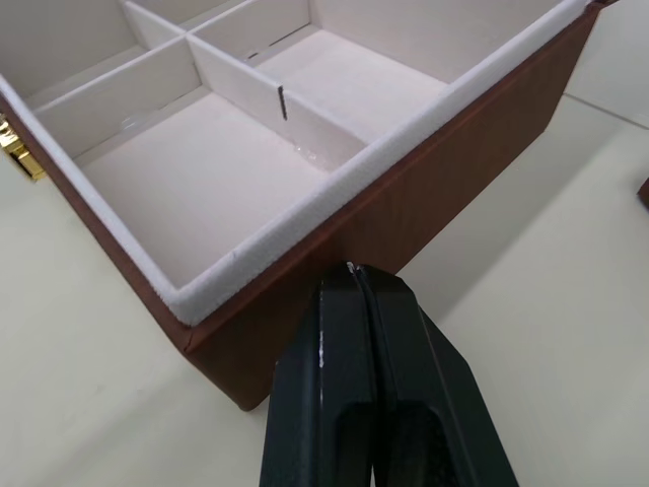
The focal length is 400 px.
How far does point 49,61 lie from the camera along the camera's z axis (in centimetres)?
20.5

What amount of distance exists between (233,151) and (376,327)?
0.14 metres

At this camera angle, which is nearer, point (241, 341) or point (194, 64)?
point (241, 341)

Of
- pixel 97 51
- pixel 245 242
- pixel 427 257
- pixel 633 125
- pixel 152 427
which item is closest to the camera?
pixel 245 242

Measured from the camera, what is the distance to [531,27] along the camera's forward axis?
0.380 ft

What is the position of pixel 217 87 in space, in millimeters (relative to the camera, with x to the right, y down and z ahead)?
(-54, -77, 196)

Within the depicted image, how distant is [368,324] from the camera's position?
2.63 inches

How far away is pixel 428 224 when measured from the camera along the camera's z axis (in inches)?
5.56

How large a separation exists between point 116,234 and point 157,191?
0.09m

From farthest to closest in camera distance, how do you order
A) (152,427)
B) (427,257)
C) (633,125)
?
(633,125) > (427,257) > (152,427)

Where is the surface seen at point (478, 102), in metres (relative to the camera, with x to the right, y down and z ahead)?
(0.044, -0.040, 0.112)

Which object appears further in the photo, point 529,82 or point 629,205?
point 629,205

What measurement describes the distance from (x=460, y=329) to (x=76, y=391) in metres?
0.12

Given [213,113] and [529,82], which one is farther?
[213,113]

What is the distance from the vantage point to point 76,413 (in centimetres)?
12.0

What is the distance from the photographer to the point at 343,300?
2.73 inches

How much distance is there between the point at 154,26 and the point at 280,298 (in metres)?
0.18

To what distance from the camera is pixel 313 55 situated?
0.22m

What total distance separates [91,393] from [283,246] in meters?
0.09

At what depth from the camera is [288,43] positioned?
0.22 meters

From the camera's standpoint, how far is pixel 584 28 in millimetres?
131

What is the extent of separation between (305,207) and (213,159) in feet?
0.35

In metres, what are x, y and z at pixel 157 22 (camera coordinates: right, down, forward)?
(-0.083, -0.109, 0.194)
